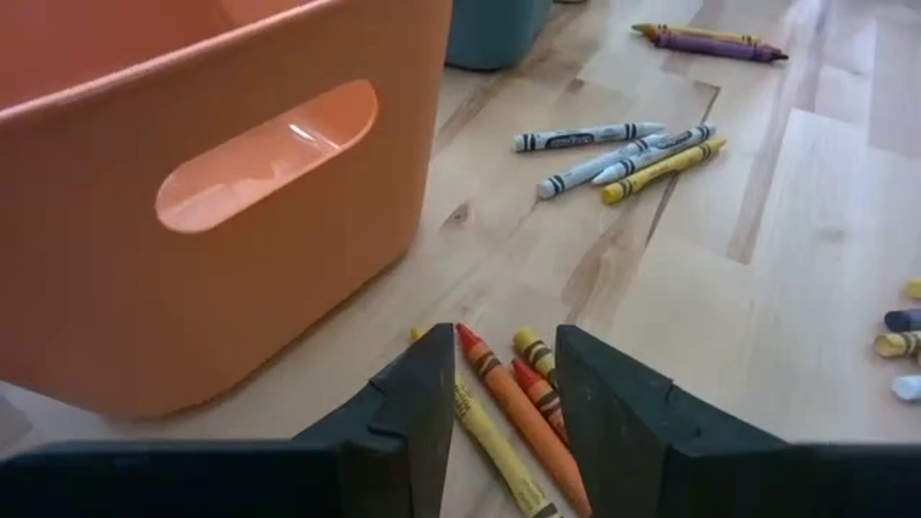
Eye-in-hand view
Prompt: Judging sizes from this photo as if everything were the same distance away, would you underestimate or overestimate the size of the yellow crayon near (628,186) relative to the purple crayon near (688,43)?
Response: Overestimate.

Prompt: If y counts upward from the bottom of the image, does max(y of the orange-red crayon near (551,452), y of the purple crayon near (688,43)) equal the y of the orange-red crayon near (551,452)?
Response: No.

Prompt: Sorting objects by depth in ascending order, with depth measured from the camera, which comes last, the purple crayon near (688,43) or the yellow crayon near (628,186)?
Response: The purple crayon.

